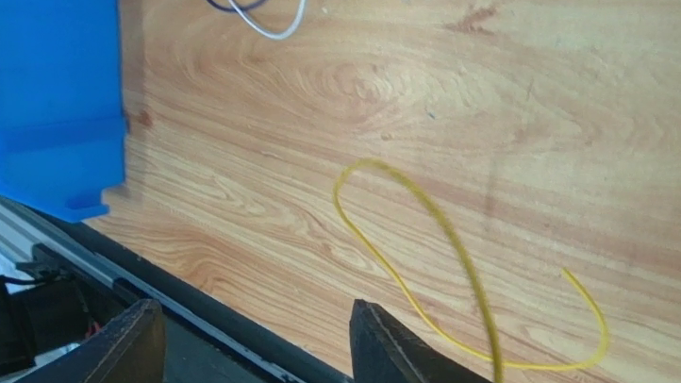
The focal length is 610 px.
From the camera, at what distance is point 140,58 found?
437 mm

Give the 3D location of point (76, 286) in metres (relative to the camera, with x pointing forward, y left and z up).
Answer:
(0.537, 0.247, -0.088)

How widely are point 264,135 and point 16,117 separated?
0.173 metres

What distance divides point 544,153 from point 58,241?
49.0cm

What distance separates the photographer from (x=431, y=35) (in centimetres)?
29.1

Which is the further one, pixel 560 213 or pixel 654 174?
pixel 560 213

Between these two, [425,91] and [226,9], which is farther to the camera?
[226,9]

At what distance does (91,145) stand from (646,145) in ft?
1.185

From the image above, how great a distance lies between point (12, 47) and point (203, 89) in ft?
0.418

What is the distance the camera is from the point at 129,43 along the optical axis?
44.1 centimetres

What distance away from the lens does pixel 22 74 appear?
387mm

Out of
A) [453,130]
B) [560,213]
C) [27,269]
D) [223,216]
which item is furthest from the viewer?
[27,269]

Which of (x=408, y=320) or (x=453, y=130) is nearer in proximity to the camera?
(x=453, y=130)

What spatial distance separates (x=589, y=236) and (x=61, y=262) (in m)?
0.486

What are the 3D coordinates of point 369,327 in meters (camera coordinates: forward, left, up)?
(0.121, -0.005, -0.027)

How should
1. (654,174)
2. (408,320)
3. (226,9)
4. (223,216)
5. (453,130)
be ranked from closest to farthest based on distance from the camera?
(654,174)
(453,130)
(408,320)
(226,9)
(223,216)

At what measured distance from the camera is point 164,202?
448 mm

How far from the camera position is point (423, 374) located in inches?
3.70

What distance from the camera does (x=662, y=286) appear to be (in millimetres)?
248

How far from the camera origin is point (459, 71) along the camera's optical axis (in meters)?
0.285

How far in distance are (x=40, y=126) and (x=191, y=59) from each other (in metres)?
0.117

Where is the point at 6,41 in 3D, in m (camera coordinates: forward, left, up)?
(0.375, 0.216, 0.098)

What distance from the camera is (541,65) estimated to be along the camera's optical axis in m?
0.263
